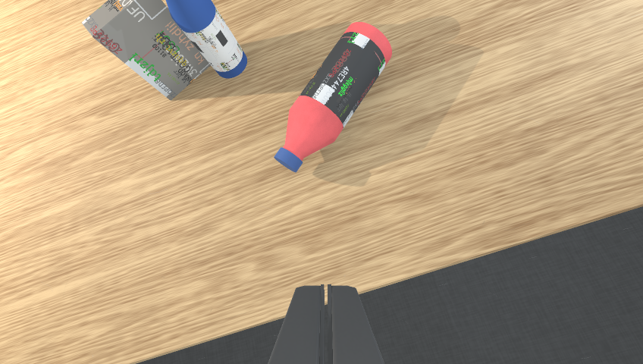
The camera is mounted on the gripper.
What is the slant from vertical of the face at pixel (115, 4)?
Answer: About 90 degrees.
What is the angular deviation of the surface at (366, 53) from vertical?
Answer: About 57 degrees.
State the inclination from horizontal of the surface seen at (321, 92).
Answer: About 2 degrees.
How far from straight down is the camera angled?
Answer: About 20 degrees.
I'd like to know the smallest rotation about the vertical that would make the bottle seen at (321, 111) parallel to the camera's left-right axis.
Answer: About 56 degrees.
